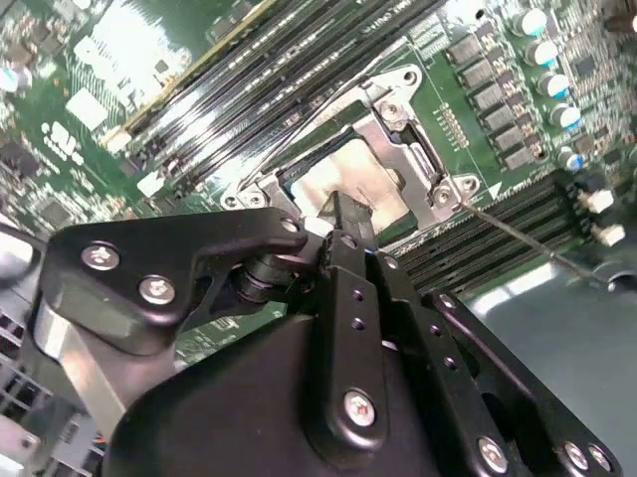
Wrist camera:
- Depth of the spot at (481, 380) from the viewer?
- 106 mm
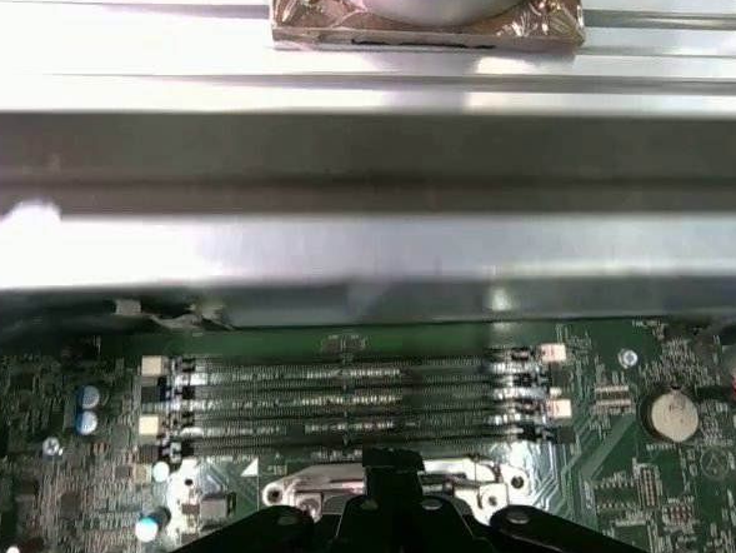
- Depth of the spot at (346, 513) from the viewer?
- 108 mm
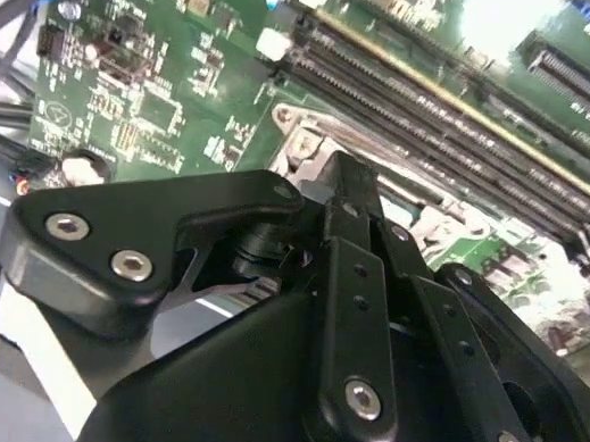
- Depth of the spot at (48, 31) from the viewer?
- 173 mm
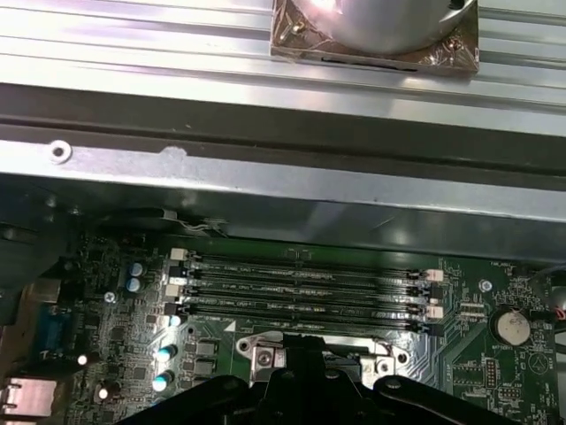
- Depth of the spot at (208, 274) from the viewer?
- 216 mm
